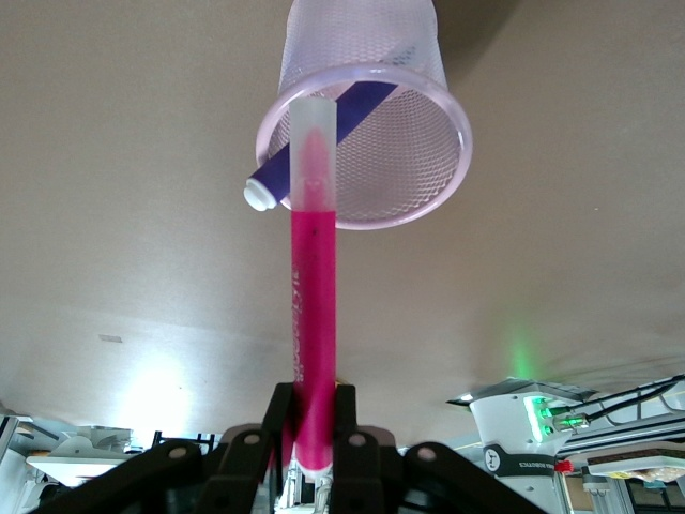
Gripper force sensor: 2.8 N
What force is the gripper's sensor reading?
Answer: The gripper's force sensor reads 2.8 N.
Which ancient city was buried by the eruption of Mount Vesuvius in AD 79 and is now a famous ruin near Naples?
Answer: Pompeii.
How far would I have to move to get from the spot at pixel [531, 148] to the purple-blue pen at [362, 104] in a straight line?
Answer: 0.167m
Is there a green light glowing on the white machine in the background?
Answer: Yes, there is.
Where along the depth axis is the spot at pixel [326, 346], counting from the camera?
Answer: 0.136m
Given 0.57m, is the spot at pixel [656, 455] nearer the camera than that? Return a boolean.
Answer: false
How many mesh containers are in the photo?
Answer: One.
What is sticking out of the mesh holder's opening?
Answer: A purple marker with a white end.
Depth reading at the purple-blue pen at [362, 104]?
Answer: 0.175m
